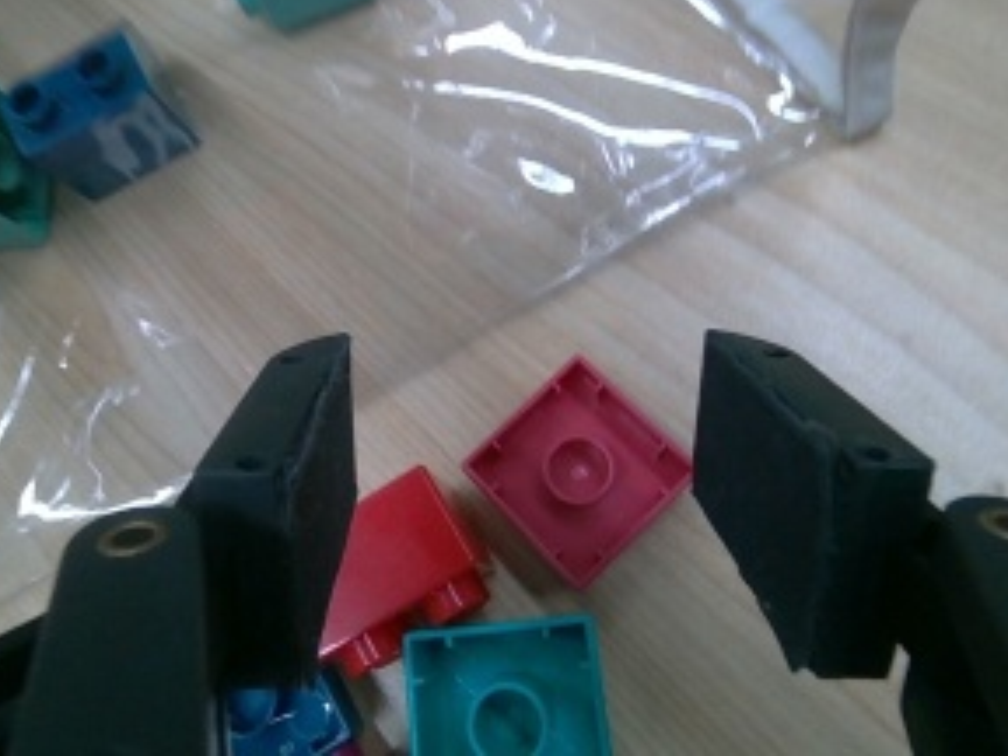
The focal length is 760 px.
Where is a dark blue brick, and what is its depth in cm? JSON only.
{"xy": [99, 110], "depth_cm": 16.7}
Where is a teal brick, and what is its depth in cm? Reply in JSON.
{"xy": [505, 691], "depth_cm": 12.4}
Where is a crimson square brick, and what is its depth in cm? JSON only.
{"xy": [579, 470], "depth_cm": 14.5}
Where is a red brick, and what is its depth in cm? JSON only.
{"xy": [411, 565], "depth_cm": 12.2}
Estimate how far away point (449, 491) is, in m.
0.156
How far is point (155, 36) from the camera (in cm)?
20.6
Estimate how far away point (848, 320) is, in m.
0.155
